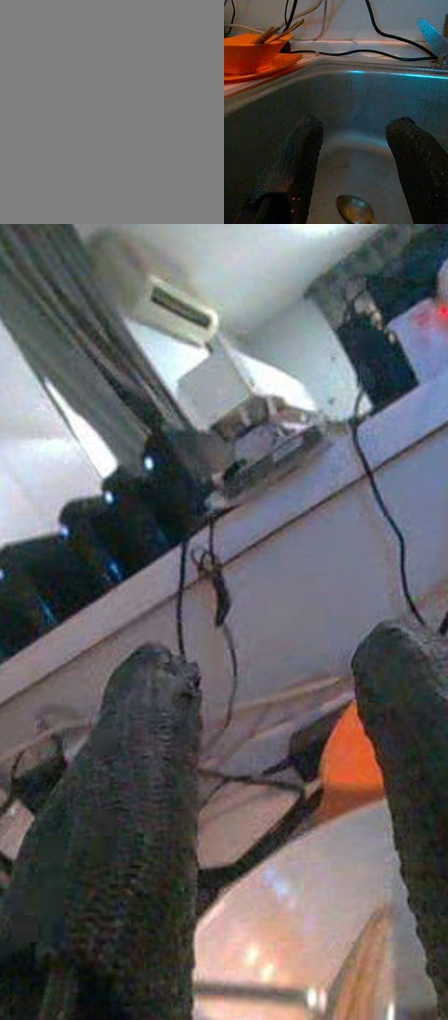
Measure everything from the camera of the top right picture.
Question: Which has the larger depth value, the surface at (306, 150) or the orange plate located at (284, 63)?
Answer: the orange plate located at (284, 63)

Question: From this vantage point, how far off is the faucet located at (447, 32)? Roughly is fine.
Answer: approx. 303 mm

Question: Compare the depth of the spoon located at (356, 209) and the surface at (416, 134); which is closer to the camera?
Answer: the surface at (416, 134)

Question: The surface at (368, 107) is how far from the camera? Roughly is fine.
Answer: approx. 373 mm

Question: If you stretched a string from the orange plate located at (284, 63) straight to the spoon located at (356, 209), how long would it be? Roughly is fine.
Answer: approx. 294 mm

Question: Of the surface at (321, 33) and the surface at (373, 110), which sits deeper in the scene?
Answer: the surface at (321, 33)

Question: Could you tell me how far apart the surface at (321, 33) and the faucet located at (447, 32) really are? Roughly is fine.
Answer: approx. 284 mm

Question: Please report the distance between the lens and the surface at (373, 102). Roughly is fine.
Answer: approx. 365 mm

